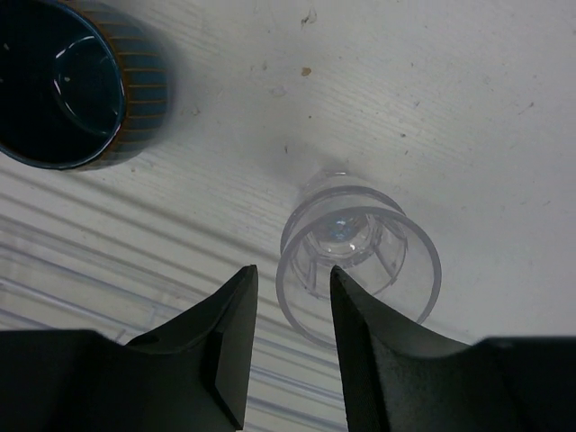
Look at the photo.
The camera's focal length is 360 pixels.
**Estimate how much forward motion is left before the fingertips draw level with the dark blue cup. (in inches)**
around 4.3 inches

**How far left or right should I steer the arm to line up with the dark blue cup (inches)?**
left 4.7 inches

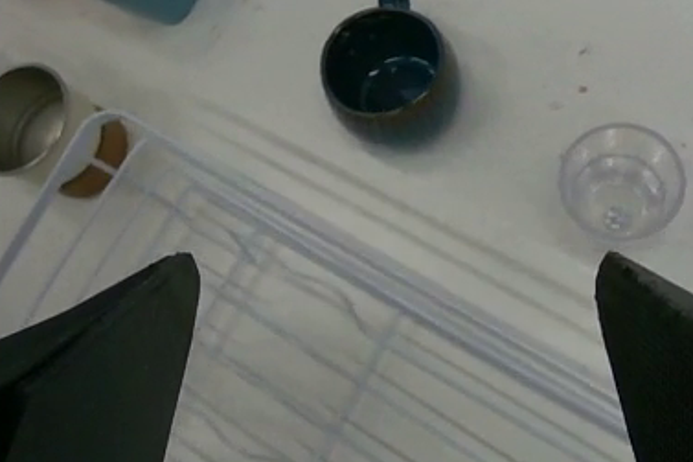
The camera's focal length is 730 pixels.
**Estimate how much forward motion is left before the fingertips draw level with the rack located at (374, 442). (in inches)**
around 2.7 inches

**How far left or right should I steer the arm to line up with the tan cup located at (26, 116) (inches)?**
left 10.4 inches

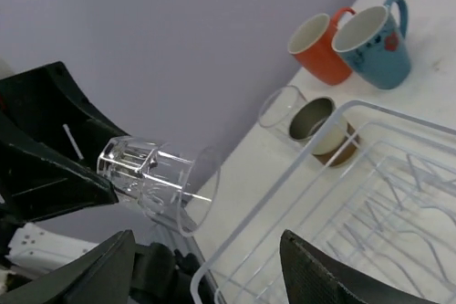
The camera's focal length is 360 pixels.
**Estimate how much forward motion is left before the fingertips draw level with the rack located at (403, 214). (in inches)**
around 6.3 inches

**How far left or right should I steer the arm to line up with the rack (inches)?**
right 9.0 inches

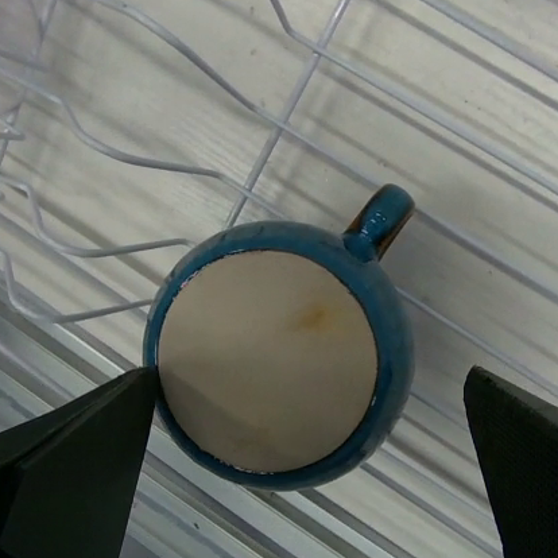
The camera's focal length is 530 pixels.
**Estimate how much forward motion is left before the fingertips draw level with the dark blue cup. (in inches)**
around 1.0 inches

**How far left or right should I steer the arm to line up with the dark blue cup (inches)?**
right 0.5 inches

